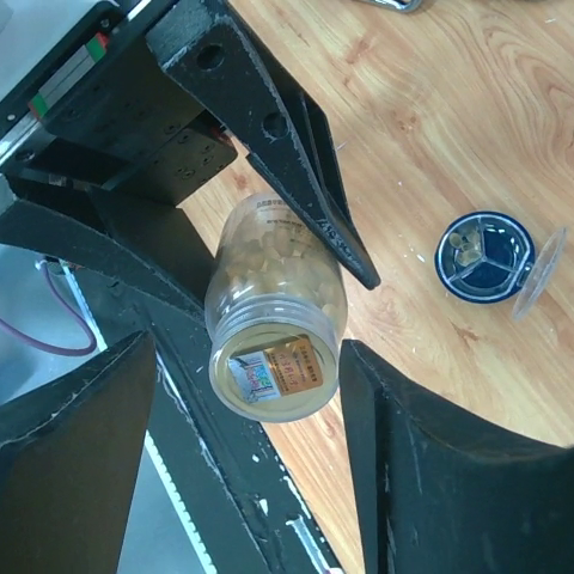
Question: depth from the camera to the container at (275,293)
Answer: The depth of the container at (275,293) is 0.157 meters.

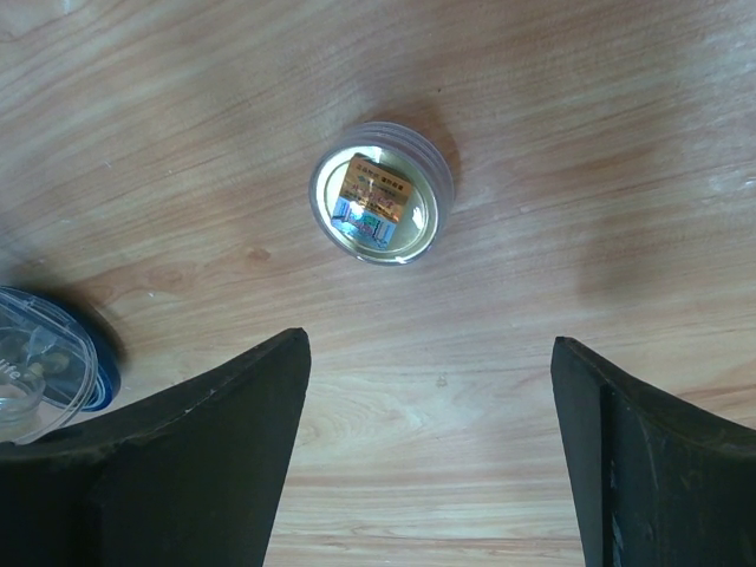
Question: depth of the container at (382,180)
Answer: The depth of the container at (382,180) is 0.135 meters.

